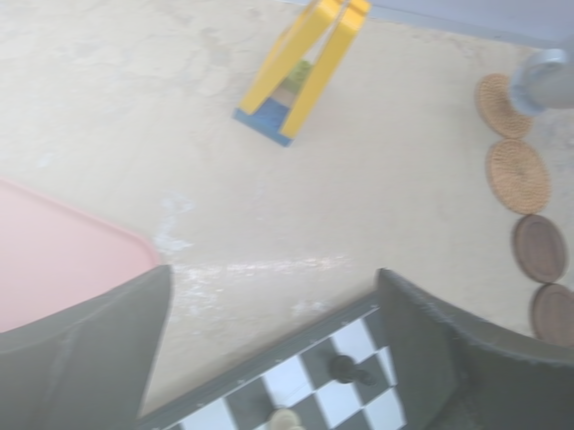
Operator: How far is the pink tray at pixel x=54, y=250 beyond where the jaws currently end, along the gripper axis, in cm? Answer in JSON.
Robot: {"estimate_cm": 8.8}
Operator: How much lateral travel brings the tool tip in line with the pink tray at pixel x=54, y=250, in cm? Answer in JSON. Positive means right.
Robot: {"right_cm": -18.5}
